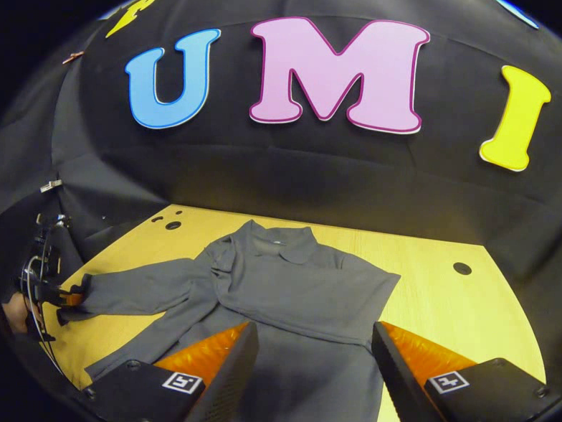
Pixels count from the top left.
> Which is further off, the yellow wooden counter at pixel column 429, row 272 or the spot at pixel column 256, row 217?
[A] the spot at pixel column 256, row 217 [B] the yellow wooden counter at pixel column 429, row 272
A
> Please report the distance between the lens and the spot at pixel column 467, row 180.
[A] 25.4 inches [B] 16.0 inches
B
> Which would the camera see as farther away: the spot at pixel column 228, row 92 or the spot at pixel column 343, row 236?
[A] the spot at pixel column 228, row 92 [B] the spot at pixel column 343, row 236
B
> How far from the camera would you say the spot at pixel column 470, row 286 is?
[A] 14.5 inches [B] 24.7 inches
A
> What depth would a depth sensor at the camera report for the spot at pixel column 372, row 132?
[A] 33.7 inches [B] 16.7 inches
B
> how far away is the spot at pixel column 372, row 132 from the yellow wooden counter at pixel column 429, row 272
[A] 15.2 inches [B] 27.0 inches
A
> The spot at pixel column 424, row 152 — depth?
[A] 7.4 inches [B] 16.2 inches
B
